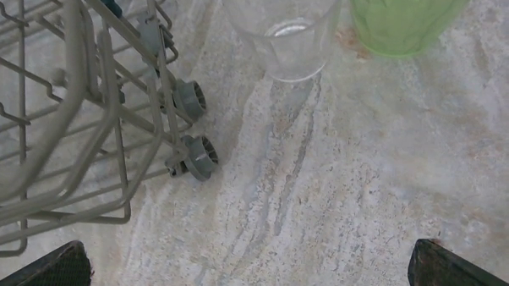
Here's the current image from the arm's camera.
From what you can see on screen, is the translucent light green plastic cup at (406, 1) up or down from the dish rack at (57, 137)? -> Up
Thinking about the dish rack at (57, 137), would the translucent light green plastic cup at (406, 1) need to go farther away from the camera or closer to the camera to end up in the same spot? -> Closer
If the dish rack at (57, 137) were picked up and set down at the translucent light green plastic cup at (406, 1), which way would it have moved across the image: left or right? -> Right
